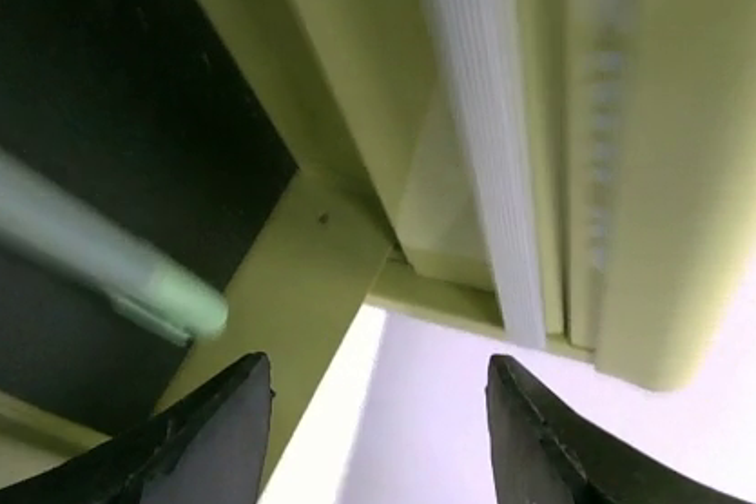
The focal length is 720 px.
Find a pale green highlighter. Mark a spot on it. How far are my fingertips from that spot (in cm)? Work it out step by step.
Where the fingertips would meet: at (375, 367), depth ~ 14.9 cm
Pale green highlighter: at (40, 231), depth ~ 17.3 cm
Ahead = object depth - fingertip depth = 17.3 - 14.9 = 2.4 cm
Right of the fingertips ~ -8.2 cm
Down from the fingertips ~ -3.0 cm
Distance = sqrt(ahead**2 + right**2 + down**2) = sqrt(2.4**2 + (-8.2)**2 + (-3.0)**2) = 9.1 cm
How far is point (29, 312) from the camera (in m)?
0.188
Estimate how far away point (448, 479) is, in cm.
49.5
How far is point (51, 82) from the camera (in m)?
0.171
